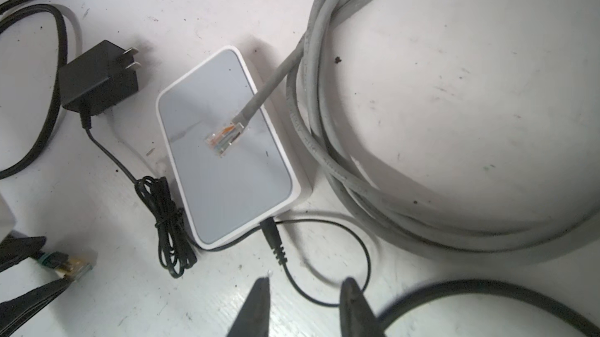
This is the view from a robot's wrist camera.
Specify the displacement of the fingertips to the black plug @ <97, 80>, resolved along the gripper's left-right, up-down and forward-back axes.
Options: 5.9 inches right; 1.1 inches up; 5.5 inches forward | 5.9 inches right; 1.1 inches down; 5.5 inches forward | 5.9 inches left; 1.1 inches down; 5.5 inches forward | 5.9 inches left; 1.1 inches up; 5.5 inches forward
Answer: 5.9 inches left; 1.1 inches up; 5.5 inches forward
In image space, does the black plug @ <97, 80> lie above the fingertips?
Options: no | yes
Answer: yes
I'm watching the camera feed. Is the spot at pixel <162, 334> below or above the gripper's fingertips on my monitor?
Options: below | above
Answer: below
